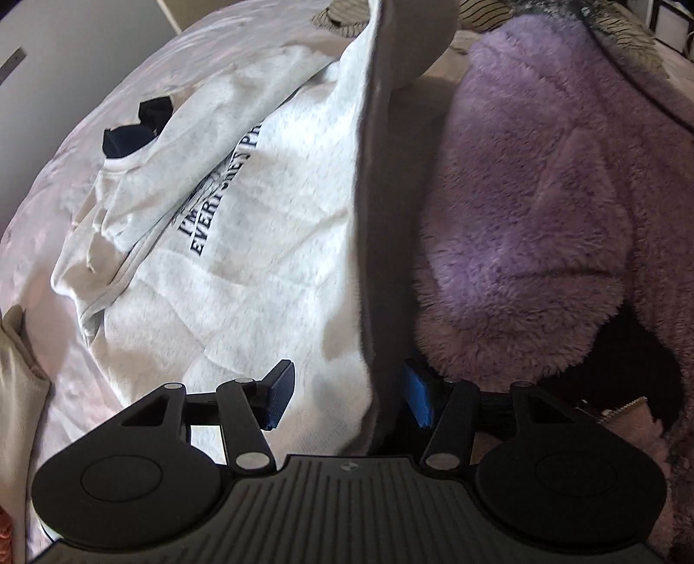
- If I drew a straight line from the spot at pixel 264,132 to the light grey printed sweatshirt seen at 269,243, how long would it be, in cm? Reply in plain English.
- A string stretched from the spot at pixel 264,132 to the light grey printed sweatshirt seen at 269,243 would measure 12.2 cm.
- Where along the depth axis is the light grey printed sweatshirt seen at 269,243, counting from the camera, in cm? Reply in plain English.
- The depth at the light grey printed sweatshirt seen at 269,243 is 26.4 cm.
- the spot at pixel 495,362 further than 7 cm from cam
- Yes.
